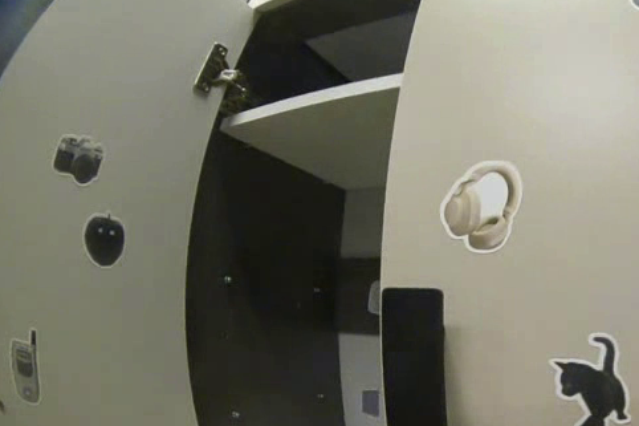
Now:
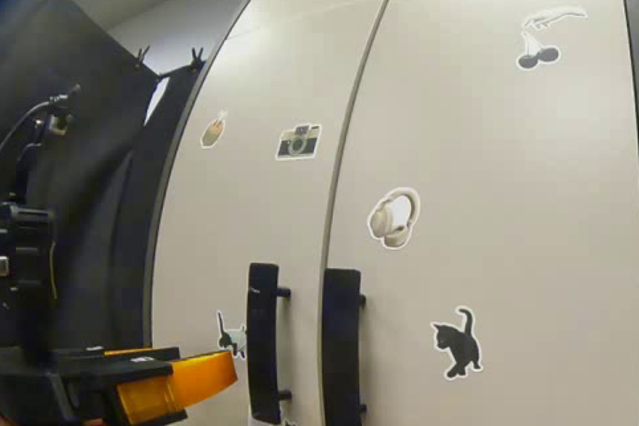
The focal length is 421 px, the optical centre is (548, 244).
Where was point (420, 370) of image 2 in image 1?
[537, 424]
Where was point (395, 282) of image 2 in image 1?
[493, 301]
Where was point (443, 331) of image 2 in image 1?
[570, 370]
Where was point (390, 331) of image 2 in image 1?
[488, 370]
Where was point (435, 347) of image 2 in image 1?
[558, 393]
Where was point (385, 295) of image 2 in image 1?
[478, 318]
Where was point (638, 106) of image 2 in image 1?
out of view
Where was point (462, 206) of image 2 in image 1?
[587, 186]
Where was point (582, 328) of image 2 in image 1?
out of view
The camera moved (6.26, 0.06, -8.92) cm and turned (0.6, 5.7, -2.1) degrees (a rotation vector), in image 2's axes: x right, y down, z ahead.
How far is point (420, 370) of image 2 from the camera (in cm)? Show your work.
Match in image 1: (537, 424)
Lens distortion: too large to triangulate
Depth ≈ 27.9 cm
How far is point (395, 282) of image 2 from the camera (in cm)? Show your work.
Match in image 1: (493, 301)
Lens distortion: too large to triangulate
Depth ≈ 29.2 cm
